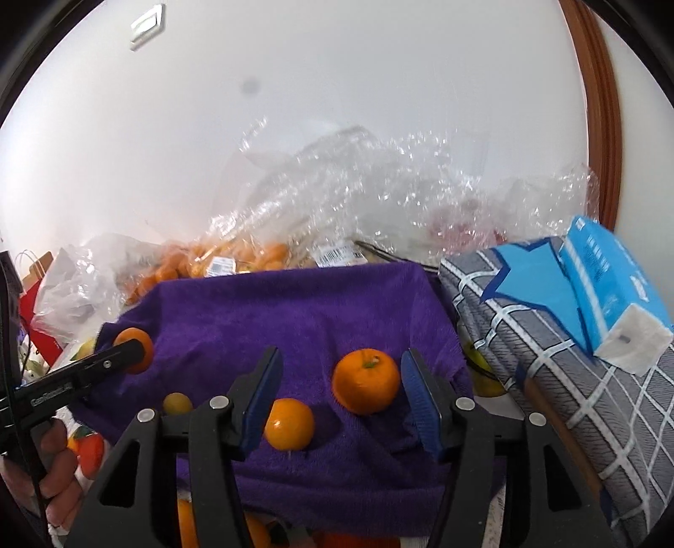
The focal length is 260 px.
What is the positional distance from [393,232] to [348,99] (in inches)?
8.02

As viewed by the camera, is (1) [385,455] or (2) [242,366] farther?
(2) [242,366]

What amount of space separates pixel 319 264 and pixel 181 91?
0.388 metres

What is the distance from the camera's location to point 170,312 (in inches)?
10.66

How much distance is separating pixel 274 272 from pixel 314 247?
5.8 centimetres

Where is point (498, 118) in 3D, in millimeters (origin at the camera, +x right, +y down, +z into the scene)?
(236, -254, 278)

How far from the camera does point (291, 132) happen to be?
0.322 m

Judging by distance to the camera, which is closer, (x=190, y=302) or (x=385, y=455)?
(x=385, y=455)

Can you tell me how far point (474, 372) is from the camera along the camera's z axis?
0.571 feet

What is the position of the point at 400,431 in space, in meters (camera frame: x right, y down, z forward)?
(0.036, 0.089, 0.140)

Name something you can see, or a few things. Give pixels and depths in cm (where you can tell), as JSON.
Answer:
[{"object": "towel", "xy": [295, 308], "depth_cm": 26.0}, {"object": "small yellow fruit", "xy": [178, 403], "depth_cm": 15.0}, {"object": "blue tissue pack", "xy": [611, 278]}, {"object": "green stem", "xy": [370, 364], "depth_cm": 14.8}, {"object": "grey checked cushion", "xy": [569, 380]}]

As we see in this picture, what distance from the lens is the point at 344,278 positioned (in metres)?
0.255

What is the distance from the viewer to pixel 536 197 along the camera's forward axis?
0.303 meters

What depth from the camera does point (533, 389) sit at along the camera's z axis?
11.8 cm

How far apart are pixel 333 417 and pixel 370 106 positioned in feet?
1.206

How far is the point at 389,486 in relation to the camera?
0.108m

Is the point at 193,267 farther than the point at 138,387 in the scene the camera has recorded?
Yes

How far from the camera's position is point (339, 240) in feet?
0.975
